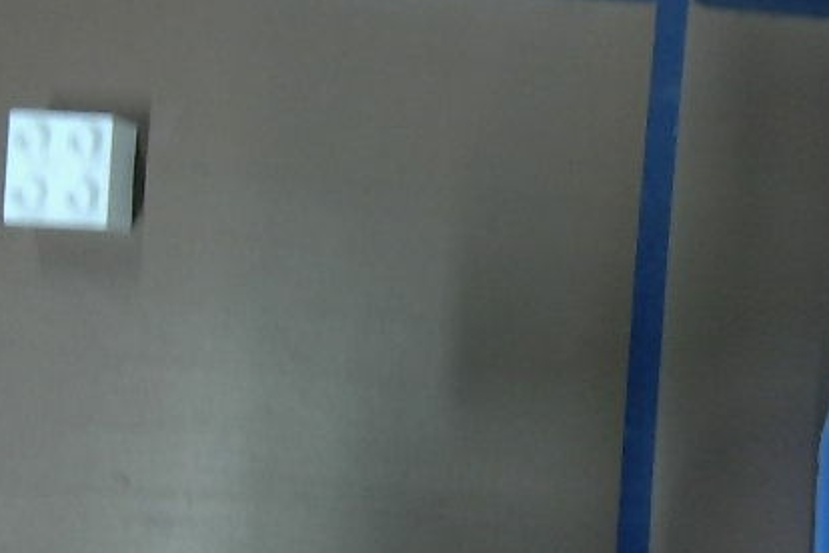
What is the depth value of the white block? In m, please. I'd say 0.292 m.
Hey, how wide's the white block? In m, please. That'd be about 0.039 m.
